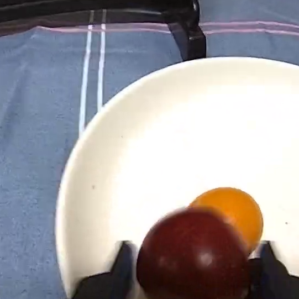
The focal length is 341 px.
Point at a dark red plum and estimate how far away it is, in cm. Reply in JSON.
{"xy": [193, 273], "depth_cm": 10.3}
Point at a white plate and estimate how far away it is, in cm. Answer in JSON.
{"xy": [139, 143], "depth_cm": 19.5}
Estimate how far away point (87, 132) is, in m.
0.171
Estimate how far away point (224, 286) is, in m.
0.105
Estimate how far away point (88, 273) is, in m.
0.133
